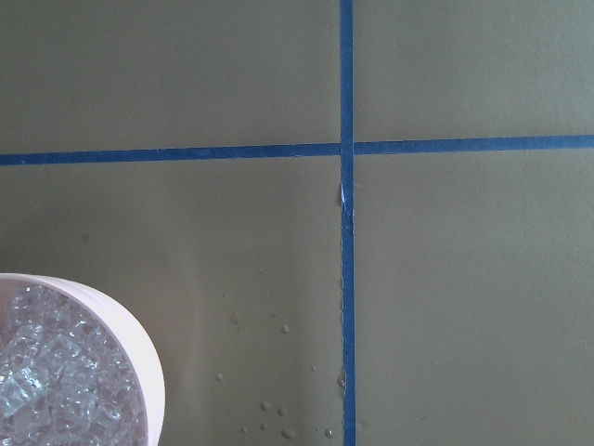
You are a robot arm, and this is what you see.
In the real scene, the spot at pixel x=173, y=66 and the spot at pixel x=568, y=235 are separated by 13.9 in, point to point.
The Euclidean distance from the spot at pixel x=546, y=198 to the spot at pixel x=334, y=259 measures 6.9 in.
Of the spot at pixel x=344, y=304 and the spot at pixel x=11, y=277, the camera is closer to the spot at pixel x=11, y=277.
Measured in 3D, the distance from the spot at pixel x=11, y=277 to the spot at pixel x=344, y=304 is 9.6 in.
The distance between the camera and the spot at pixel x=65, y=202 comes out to 15.1 in.
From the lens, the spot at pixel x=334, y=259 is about 14.1 in away.
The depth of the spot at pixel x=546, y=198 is 13.3 in.
